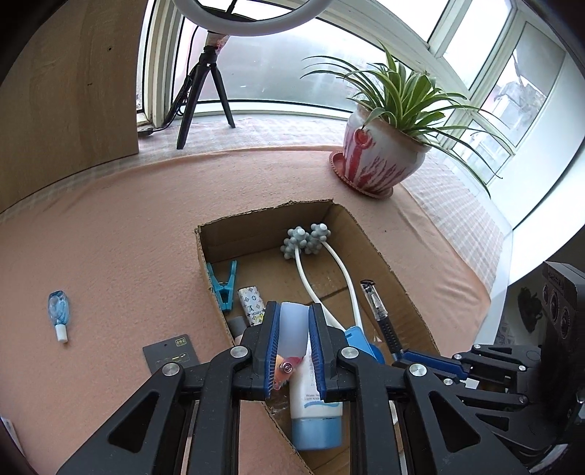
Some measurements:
**Taking depth into account, what's the distance between the dark flat card at pixel <170, 353> and the fuzzy pink cloth at pixel <110, 238> (centimetres)? No need to be exact. Return JSON.**
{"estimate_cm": 16}

**i need the depth for pixel <180, 218>
[centimetres] No need to be exact. Return JSON.**
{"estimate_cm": 26}

**Depth-wise, how much farther is the fuzzy pink cloth at pixel <110, 238> than the dark flat card at pixel <170, 353> (centimetres)? No need to be exact. Return JSON.**
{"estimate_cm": 4}

**From the camera, how far is pixel <304, 79> (centimetres)? No need to be exact. Return JSON.**
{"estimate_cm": 50}

**From where this photo was taken, how far away is pixel <268, 58> (centimetres)? No need to be exact. Return JSON.**
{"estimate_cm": 41}

**Distance, pixel <448, 274> to pixel <304, 79> (centimetres)? No need to be exact. Return JSON.**
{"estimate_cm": 61}

**Estimate the camera's range to pixel <196, 403>. [centimetres] No need to be exact. Return JSON.**
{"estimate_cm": 6}

**Say which is more distant from the camera: pixel <459, 355> or pixel <274, 202>. Return JSON.**
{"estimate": "pixel <274, 202>"}

